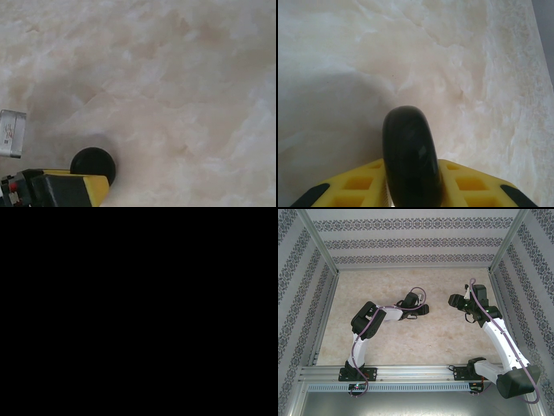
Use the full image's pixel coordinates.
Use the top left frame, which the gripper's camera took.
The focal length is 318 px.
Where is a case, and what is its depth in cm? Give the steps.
Pixel: (93, 165)
Opposite edges: (74, 157), (115, 169)
Size in the image = √((115 − 74)² + (169 − 157)²) = 43 px
True size ≈ 4.5 cm
Distance = focal length × true size ÷ size in the image = 318 × 4.5 ÷ 43 = 33.3 cm
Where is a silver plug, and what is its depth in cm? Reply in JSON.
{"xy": [10, 134], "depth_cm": 28.0}
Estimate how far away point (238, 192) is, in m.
0.287
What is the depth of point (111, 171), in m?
0.335
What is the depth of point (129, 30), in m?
0.395
